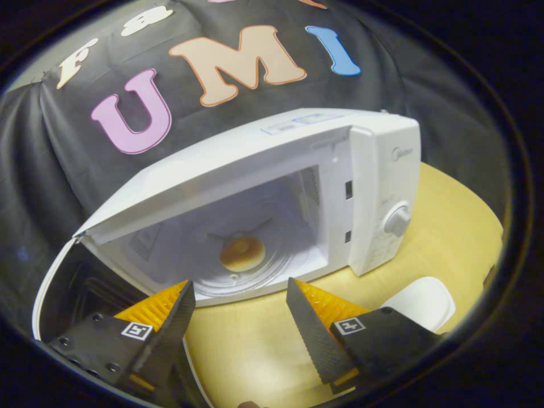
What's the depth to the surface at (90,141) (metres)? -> Approximately 0.310 metres.
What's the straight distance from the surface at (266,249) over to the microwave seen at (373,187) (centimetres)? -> roughly 22.8 centimetres
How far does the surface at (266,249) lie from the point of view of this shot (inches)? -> Approximately 12.7 inches.
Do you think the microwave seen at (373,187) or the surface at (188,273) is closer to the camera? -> The microwave seen at (373,187) is in front.
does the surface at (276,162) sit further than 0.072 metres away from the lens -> Yes.
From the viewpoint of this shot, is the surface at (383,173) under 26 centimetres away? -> Yes.
